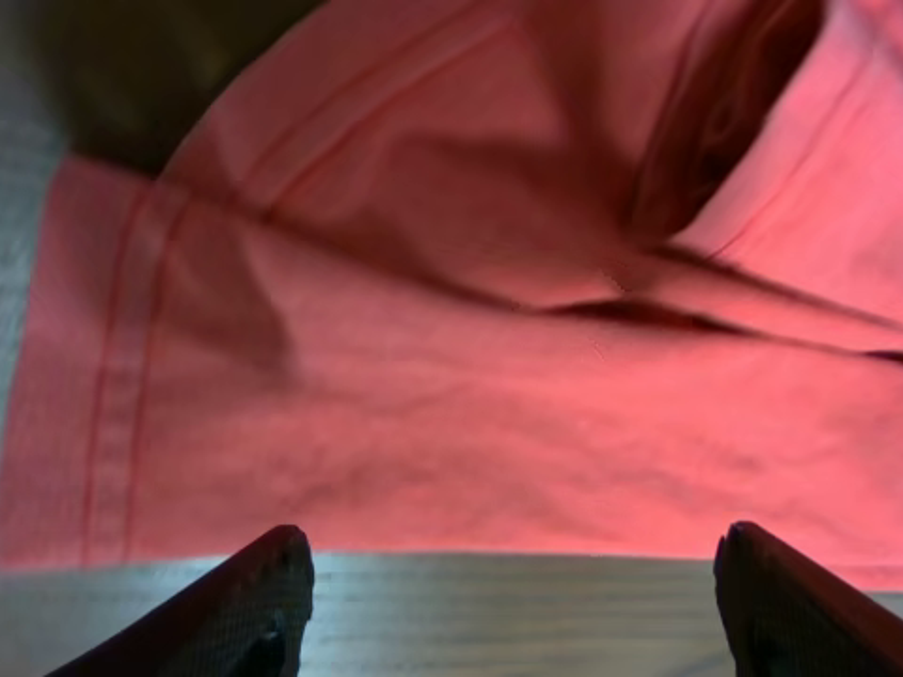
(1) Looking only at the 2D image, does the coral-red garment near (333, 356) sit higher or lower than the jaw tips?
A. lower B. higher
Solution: B.
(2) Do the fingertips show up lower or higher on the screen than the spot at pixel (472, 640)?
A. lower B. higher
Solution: B.
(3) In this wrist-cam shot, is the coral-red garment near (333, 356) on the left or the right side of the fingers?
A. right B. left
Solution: B.
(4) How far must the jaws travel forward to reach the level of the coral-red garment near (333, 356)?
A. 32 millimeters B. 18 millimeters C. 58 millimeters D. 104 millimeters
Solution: A.
